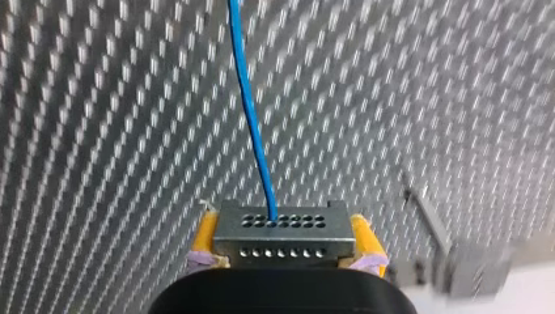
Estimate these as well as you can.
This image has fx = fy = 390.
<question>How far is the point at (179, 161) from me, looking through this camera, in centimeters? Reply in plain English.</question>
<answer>The depth is 31.6 cm.</answer>
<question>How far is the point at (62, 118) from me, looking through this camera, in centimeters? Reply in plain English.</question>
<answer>The depth is 28.5 cm.</answer>
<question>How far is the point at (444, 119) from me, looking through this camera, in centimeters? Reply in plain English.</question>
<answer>The depth is 30.1 cm.</answer>
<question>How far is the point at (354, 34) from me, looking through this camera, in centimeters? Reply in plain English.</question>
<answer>The depth is 25.4 cm.</answer>
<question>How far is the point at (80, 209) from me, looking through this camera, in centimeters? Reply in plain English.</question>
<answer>The depth is 34.7 cm.</answer>
